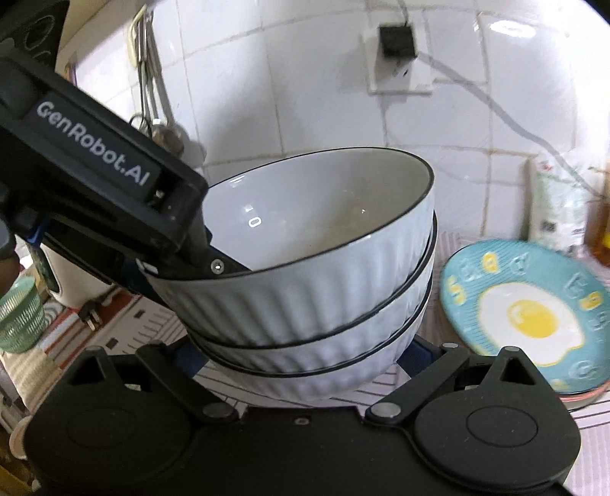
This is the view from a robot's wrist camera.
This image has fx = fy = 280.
Tell me if the egg plate @ <530, 317> is farther away than the bottom bowl @ <328, 378>. Reply YES or NO.
YES
how much further back is the spot at pixel <495, 257> compared to the spot at pixel <371, 257>
184 millimetres
I'd like the distance from the camera to the spot at pixel <302, 188>.
148 millimetres
Between the bottom bowl @ <328, 378> and the spot at pixel <495, 257>, how far is it?
261 millimetres
